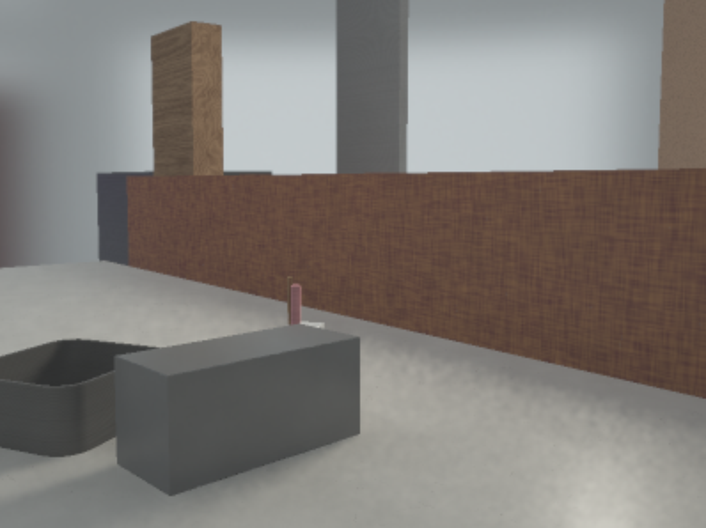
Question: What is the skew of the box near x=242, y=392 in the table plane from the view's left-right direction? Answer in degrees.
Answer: 45

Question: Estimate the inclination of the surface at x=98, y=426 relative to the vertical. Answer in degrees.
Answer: 0

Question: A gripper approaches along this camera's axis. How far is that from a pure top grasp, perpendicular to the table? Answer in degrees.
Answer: 83

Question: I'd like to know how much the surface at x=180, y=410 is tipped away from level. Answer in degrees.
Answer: 90

